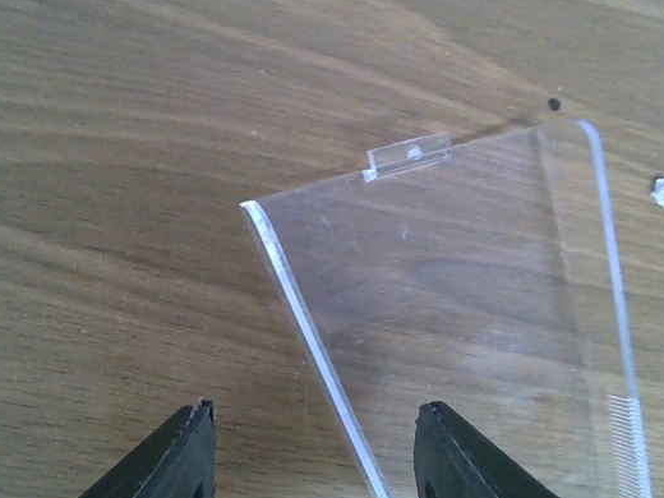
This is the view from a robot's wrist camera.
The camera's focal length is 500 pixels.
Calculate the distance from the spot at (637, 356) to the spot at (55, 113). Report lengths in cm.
14.9 cm
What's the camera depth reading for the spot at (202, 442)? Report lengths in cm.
8.8 cm
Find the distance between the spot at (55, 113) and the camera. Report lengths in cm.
9.9 cm
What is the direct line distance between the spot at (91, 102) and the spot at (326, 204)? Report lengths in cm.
5.3 cm
